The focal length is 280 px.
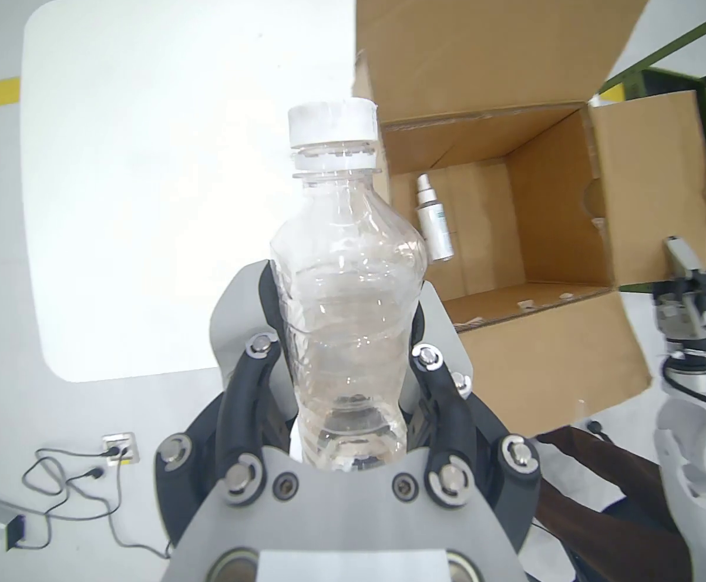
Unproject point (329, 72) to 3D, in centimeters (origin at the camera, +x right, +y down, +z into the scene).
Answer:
(-3.7, -34.4, 42.5)

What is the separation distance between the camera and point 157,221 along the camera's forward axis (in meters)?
0.400

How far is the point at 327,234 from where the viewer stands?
93mm

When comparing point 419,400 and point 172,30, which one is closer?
point 419,400

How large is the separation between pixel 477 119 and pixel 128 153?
479 millimetres

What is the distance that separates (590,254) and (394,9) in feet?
1.194

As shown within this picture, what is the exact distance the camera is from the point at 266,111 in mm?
414

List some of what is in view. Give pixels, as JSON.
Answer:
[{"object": "clear plastic bottle", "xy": [346, 281]}]

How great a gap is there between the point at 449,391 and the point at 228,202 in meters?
0.432

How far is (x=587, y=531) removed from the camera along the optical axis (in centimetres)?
78.5

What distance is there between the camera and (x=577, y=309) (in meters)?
0.322

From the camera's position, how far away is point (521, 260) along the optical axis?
0.488m

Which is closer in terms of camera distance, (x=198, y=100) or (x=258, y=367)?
(x=258, y=367)

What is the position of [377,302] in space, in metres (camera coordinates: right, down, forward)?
(0.009, 0.004, 0.097)

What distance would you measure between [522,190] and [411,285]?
18.20 inches

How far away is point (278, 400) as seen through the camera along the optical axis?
3.59 inches

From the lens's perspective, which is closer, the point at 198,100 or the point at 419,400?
the point at 419,400

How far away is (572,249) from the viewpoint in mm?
386
